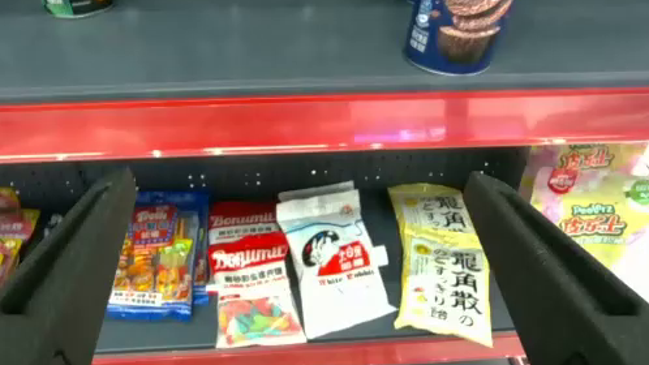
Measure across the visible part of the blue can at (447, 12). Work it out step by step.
Real size ≈ 6.0 cm
Endpoints: (413, 8), (505, 21)
Apparent size = √((505 - 413)² + (21 - 8)²) = 93 px
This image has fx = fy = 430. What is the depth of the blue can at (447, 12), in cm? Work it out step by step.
Distance = focal length · real size / apparent size = 430 · 6.0 / 93 = 27.7 cm
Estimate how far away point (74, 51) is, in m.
0.331
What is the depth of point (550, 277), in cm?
8.8
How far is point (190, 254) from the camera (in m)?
0.660
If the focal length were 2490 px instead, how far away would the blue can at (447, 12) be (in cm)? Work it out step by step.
Distance = focal length · real size / apparent size = 2490 · 6.0 / 93 = 160.6 cm
